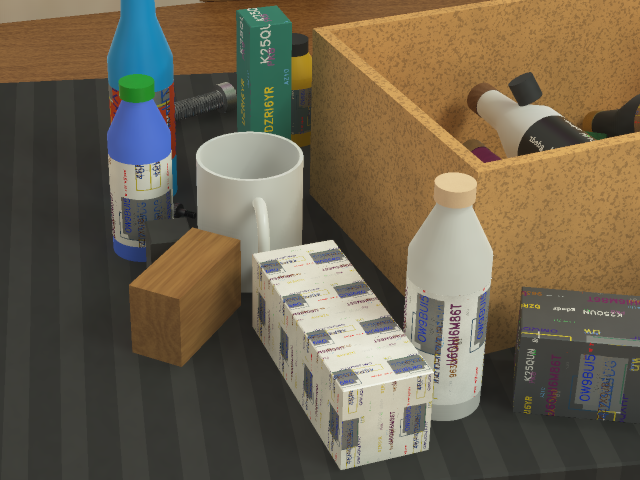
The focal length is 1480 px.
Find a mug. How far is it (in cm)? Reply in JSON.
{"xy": [251, 201], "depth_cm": 122.3}
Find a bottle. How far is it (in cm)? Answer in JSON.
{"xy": [138, 166], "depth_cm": 126.0}
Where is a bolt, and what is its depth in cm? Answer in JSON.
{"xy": [208, 102], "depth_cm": 154.8}
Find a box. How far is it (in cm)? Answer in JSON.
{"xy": [341, 354], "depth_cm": 106.8}
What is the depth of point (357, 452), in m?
1.06
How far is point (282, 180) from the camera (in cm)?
122.5
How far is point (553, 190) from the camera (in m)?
1.14
